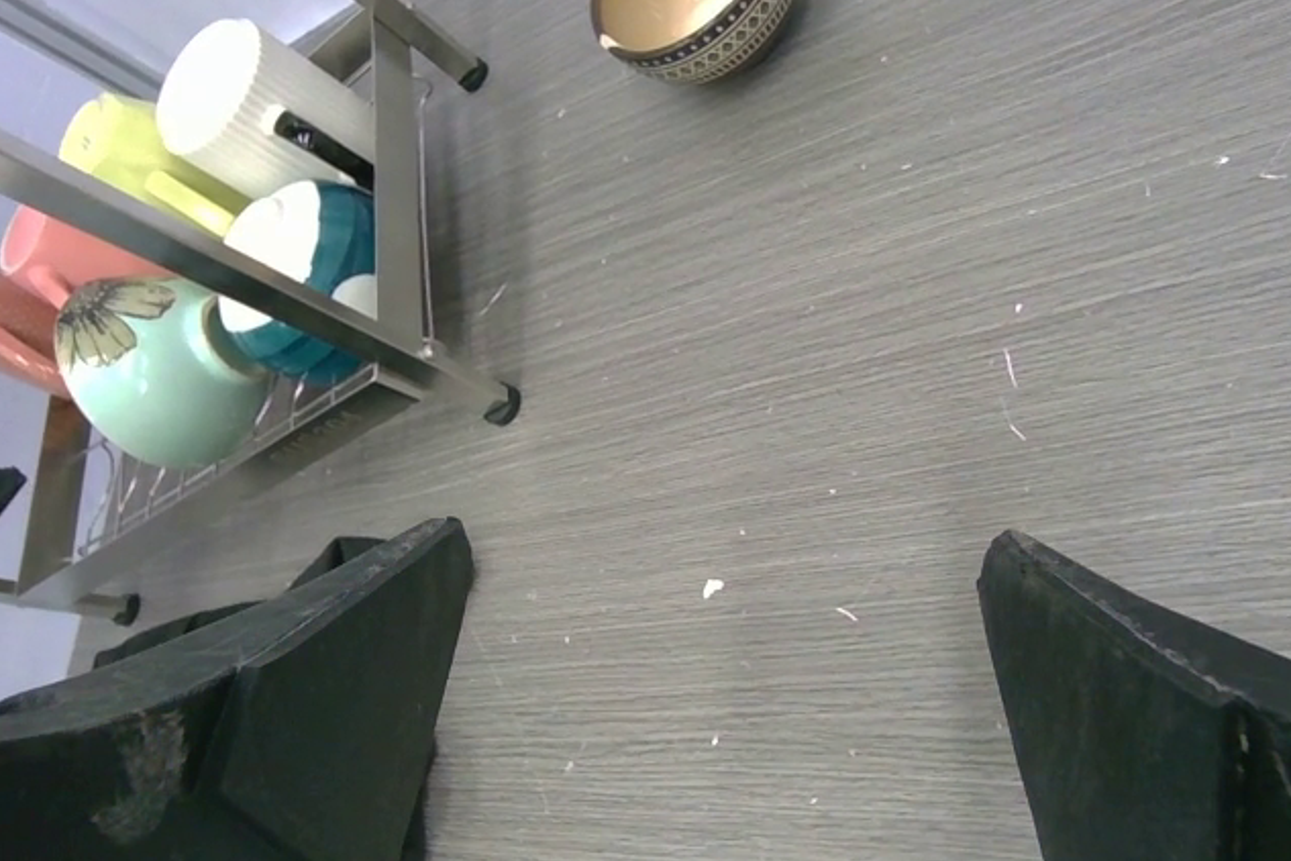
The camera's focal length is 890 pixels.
After a quarter turn to the left, which edge would the ribbed white mug be closer to, the bottom or top? Answer: bottom
Does dragging the ribbed white mug leftward take it away from the middle of the image? Answer: yes
